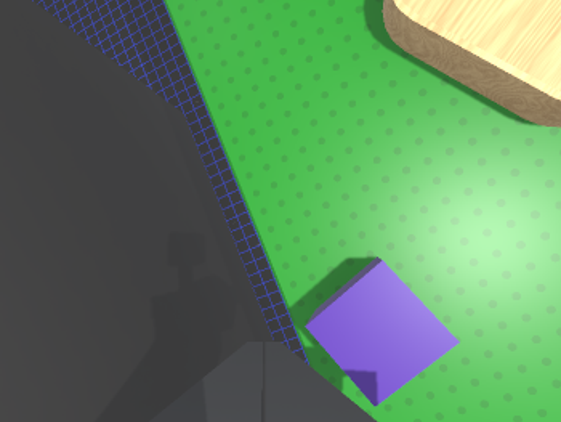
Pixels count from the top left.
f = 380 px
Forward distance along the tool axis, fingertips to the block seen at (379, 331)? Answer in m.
0.019 m.

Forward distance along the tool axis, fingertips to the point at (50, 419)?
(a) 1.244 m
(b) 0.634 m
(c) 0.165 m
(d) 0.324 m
c

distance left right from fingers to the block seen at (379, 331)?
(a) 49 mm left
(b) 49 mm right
b

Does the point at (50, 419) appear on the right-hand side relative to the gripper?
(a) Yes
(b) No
b

